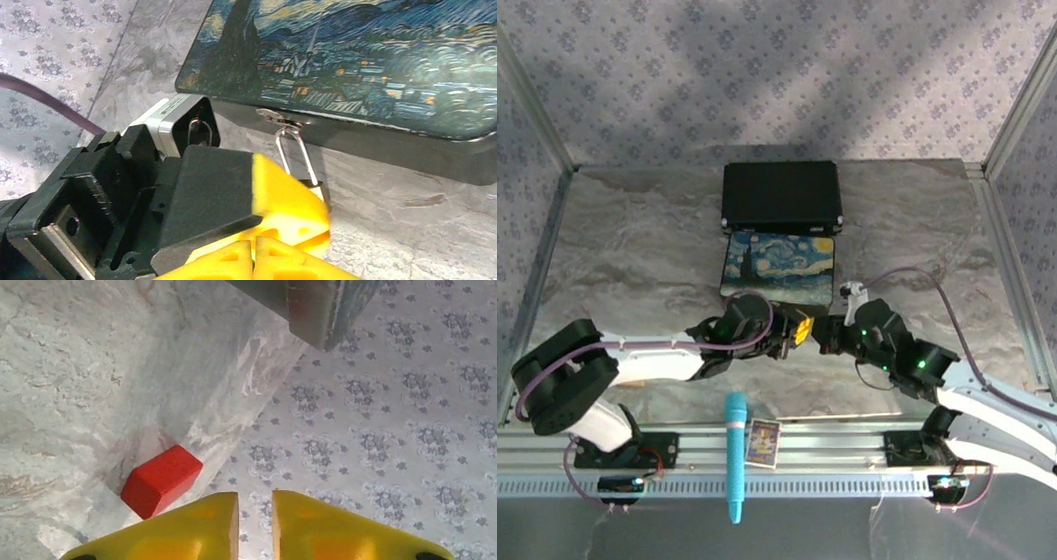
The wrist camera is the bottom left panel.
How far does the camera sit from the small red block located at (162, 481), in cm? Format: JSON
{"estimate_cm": 30.4}
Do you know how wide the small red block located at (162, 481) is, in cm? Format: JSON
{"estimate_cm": 3.9}
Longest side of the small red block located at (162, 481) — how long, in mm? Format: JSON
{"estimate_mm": 65}
